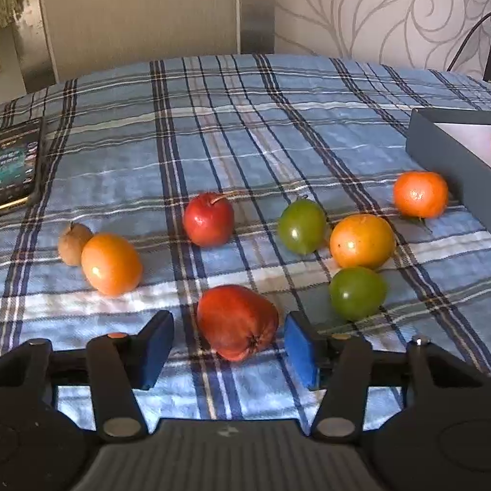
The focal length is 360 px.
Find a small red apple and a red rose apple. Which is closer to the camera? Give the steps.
Small red apple: pixel (208, 219), depth ≈ 19.8 cm
Red rose apple: pixel (237, 321), depth ≈ 14.3 cm
Depths: 14.3 < 19.8
Closer to the camera: red rose apple
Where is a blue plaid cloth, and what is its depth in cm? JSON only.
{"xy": [255, 125], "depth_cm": 32.5}
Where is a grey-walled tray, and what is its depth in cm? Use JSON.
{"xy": [473, 168], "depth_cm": 21.3}
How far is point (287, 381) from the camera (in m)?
0.146
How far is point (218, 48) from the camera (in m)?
0.495
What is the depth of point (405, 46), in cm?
57.2
